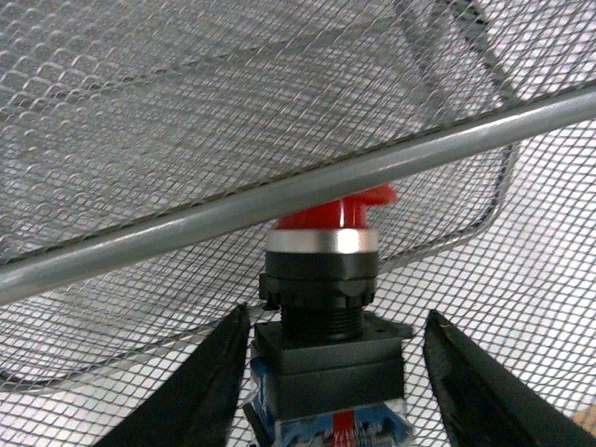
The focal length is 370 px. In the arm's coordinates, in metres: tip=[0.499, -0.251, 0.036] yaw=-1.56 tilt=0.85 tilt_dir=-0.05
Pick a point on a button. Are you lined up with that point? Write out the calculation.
Button: pixel (323, 280)
Spot straight below the gripper: (330, 307)
Offset right in the picture ≈ -0.004 m
Offset up in the picture ≈ 0.004 m
Picture right, in the arm's axes = (cos(yaw), sin(yaw)) = (cos(-1.56), sin(-1.56)) = (0.011, -1.000)
Picture up, in the arm's axes = (-sin(yaw), cos(yaw)) = (1.000, 0.011)
Move = offset right × picture right + offset up × picture up = -0.004 × (0.011, -1.000) + 0.004 × (1.000, 0.011) = (0.004, 0.004) m
New position = tip + move = (0.499, -0.251) + (0.004, 0.004) = (0.503, -0.247) m
Length of the move = √(0.004² + 0.004²) = 0.006 m
Lined up (within 0.02 m)? 0.006 < 0.02, so yes
